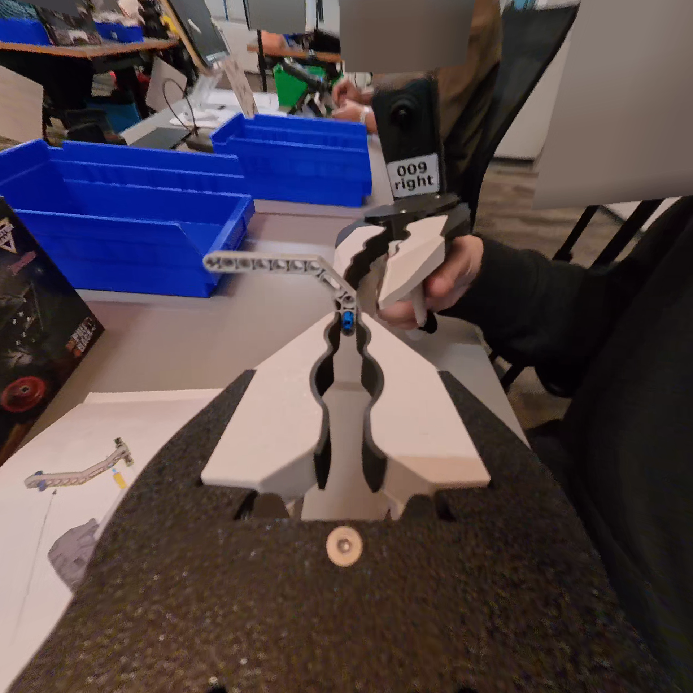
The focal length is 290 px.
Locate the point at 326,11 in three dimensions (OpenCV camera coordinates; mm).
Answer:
(-272, -4640, 4021)

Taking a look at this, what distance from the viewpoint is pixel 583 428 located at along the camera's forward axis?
0.835 ft

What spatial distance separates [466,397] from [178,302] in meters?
0.370

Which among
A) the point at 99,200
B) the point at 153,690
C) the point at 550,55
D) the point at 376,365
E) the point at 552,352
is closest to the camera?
the point at 153,690

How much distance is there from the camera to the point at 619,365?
0.796 ft

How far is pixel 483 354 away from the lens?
340 millimetres

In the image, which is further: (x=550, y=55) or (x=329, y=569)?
(x=550, y=55)

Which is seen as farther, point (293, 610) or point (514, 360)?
point (514, 360)

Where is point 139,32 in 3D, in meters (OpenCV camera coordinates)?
(-1.796, -2.732, 2.528)

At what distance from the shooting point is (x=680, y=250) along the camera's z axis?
0.740 feet

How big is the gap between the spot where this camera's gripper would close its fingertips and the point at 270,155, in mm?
509

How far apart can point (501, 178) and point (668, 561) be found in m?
3.813

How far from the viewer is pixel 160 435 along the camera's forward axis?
21.9cm

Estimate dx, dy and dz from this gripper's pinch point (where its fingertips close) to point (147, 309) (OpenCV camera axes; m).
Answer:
(-0.238, -0.030, 0.194)

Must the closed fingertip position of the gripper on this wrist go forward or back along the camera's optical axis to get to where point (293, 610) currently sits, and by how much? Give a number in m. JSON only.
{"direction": "back", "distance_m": 0.110}

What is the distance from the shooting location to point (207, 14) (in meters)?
0.847

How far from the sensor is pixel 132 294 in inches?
14.25

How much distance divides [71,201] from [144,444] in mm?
479

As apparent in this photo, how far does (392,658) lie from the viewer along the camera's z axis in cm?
3.9

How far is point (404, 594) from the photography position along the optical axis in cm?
4.5

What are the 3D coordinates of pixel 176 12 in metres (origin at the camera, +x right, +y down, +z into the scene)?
(-0.403, -0.794, 0.691)

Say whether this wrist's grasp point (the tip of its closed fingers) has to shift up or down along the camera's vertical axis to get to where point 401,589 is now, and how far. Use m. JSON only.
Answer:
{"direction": "down", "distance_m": 0.052}

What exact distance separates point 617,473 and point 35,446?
418 millimetres

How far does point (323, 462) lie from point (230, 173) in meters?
0.494

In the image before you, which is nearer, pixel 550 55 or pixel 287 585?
pixel 287 585

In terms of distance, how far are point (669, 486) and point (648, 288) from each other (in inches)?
6.07

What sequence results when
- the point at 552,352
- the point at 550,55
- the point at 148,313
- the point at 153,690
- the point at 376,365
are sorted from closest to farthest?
the point at 153,690, the point at 376,365, the point at 552,352, the point at 148,313, the point at 550,55
